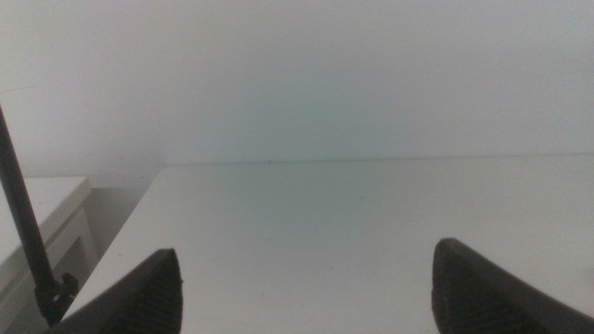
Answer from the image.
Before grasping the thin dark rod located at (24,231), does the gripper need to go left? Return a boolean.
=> True
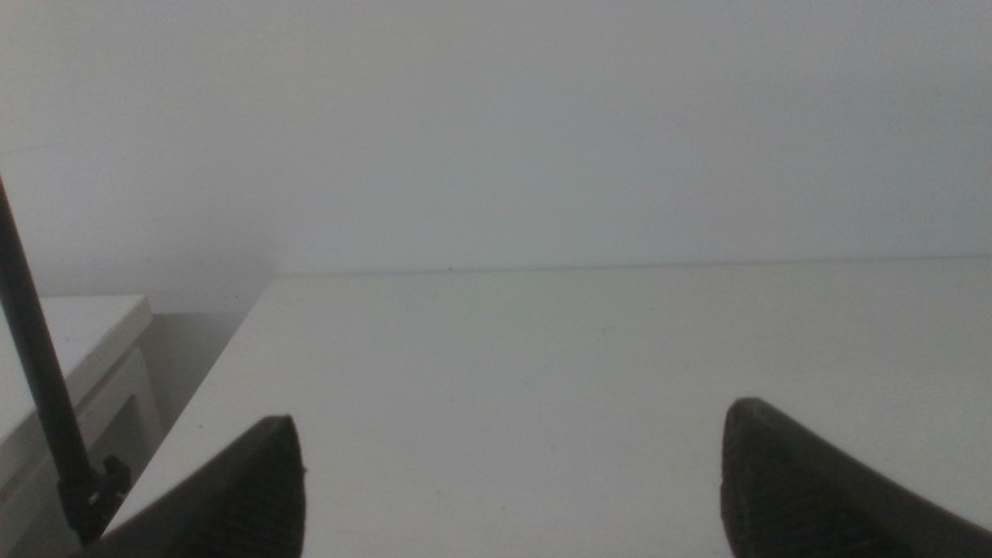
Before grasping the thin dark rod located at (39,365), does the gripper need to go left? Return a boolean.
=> True
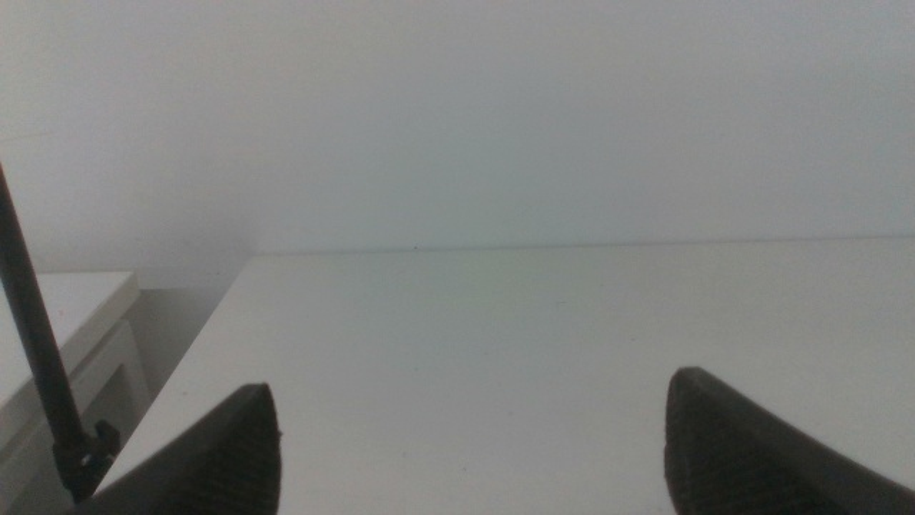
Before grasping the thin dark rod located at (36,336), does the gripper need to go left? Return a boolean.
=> True
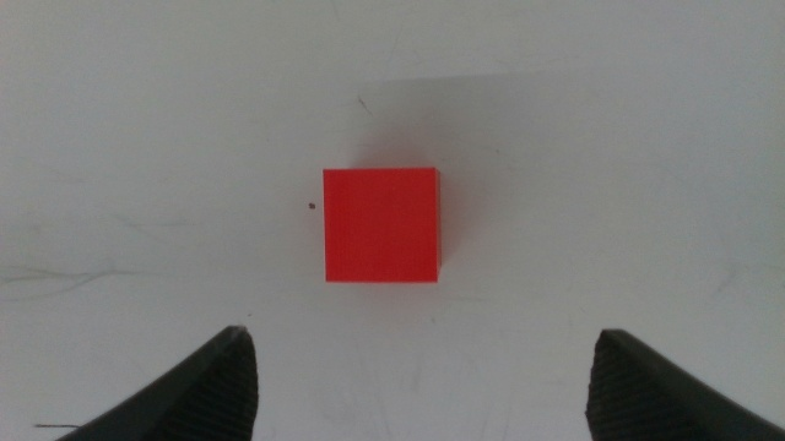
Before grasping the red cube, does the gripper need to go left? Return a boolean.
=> True
